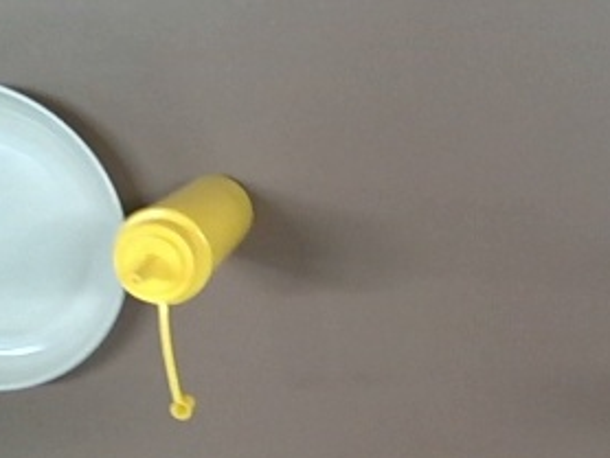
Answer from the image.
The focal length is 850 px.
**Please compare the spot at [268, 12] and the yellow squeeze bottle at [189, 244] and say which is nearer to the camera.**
yellow squeeze bottle at [189, 244]

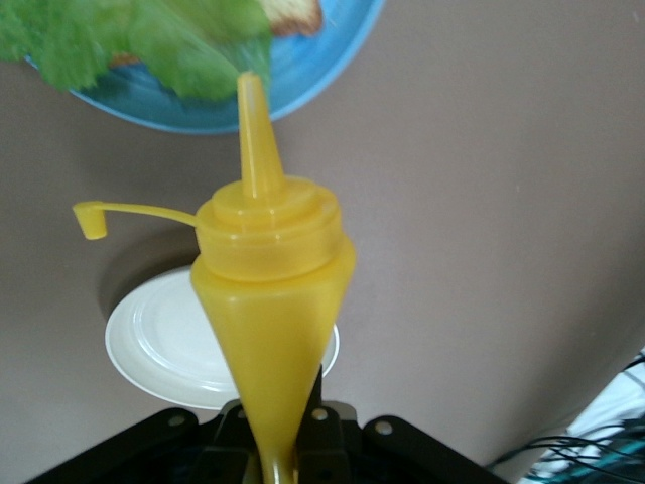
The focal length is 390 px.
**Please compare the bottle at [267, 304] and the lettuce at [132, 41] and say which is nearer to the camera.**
bottle

